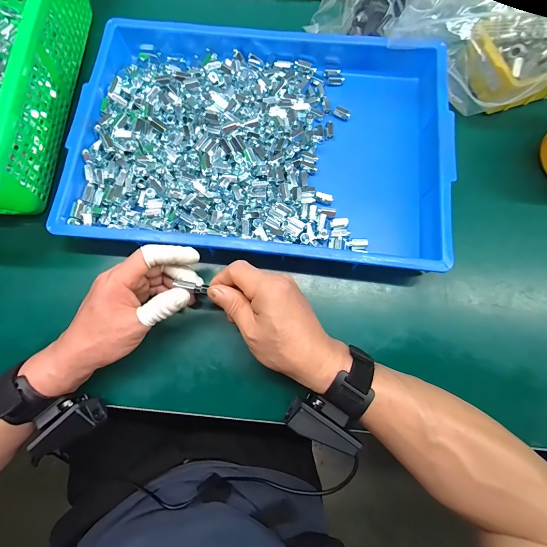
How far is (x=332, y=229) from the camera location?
345 millimetres

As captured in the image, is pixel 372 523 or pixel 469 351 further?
pixel 372 523

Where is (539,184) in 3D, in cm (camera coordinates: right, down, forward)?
(33.0, -11.0, 36.7)

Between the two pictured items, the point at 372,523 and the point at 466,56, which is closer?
the point at 466,56

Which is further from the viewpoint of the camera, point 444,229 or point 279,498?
point 279,498

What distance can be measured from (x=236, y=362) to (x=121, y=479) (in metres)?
0.260

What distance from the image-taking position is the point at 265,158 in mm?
351

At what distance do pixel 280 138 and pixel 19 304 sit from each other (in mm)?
359

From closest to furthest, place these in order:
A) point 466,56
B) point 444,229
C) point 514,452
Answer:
1. point 514,452
2. point 444,229
3. point 466,56

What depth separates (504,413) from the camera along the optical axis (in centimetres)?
31.6

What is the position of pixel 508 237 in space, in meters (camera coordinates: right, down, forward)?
(0.284, -0.044, 0.359)

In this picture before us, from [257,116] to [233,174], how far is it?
79 mm

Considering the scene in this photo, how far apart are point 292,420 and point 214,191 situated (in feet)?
0.845

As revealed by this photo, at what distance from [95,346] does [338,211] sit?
289 millimetres

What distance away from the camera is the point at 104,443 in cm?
44.0

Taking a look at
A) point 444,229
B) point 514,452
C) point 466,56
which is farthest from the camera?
point 466,56

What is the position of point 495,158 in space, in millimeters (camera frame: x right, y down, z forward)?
(290, -150, 387)

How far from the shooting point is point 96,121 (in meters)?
0.355

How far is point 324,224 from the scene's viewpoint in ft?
1.140

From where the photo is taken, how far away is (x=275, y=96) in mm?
373

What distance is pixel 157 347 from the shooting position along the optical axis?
1.084 feet

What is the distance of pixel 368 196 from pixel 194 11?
420 millimetres

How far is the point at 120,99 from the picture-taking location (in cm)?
36.2
